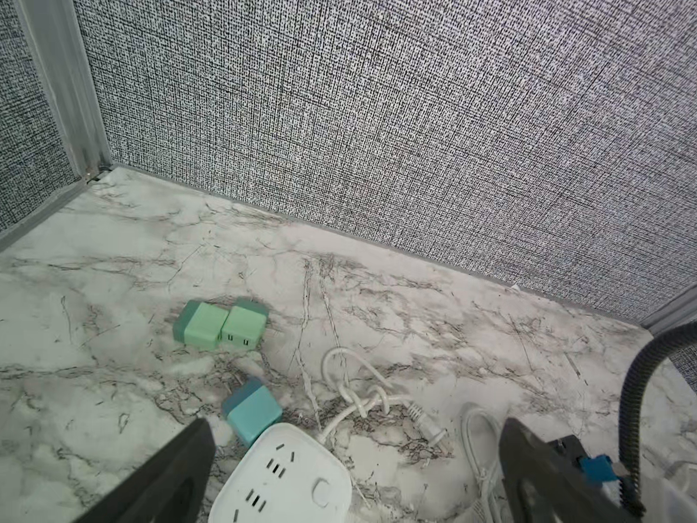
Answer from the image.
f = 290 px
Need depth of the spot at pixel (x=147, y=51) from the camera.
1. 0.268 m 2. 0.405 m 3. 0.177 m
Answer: 2
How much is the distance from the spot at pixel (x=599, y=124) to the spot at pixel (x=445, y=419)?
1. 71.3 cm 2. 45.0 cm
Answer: 2
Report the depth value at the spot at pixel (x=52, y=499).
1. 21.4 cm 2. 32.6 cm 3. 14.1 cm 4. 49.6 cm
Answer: 1
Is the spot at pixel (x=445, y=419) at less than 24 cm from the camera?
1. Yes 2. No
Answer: 2
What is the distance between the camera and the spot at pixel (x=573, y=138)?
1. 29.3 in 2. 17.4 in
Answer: 2
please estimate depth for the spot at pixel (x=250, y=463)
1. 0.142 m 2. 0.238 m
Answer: 2
